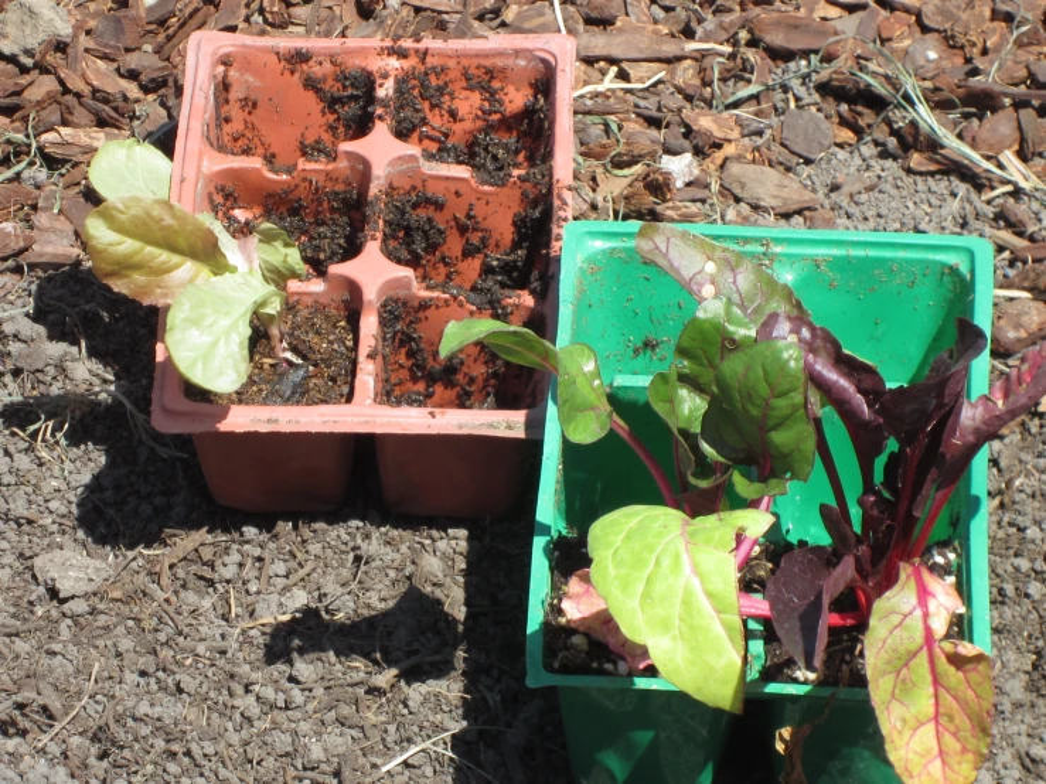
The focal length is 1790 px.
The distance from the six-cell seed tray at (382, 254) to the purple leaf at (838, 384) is 20.6 cm.
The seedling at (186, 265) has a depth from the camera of 62.8 cm.
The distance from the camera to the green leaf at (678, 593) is 51.3 cm.
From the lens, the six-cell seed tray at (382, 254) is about 68.4 cm away.
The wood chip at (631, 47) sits 80.1 cm from the camera.
